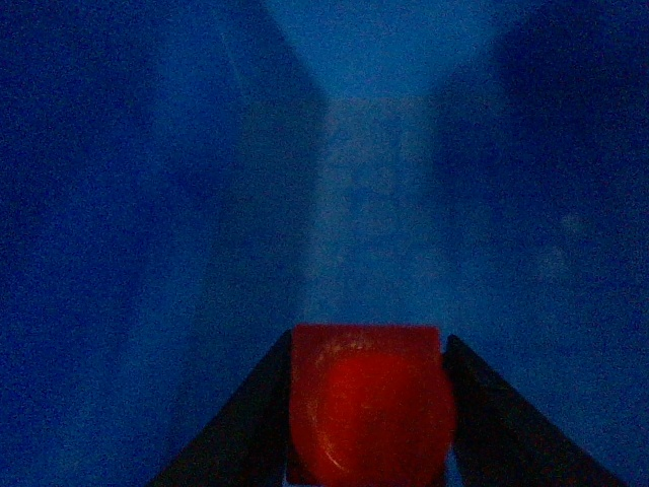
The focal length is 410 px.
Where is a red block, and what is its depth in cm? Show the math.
Position in the image: (372, 408)
Edges: (290, 404), (453, 407)
Size in pixels = sqrt((453 - 290)**2 + (407 - 404)**2) = 163 px
Actual size ~ 3.1 cm
Distance from the camera = focal length * actual size / size in pixels = 410 * 3.1 / 163 = 7.8 cm
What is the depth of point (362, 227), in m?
0.254
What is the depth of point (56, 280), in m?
0.151
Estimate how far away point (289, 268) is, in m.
0.249
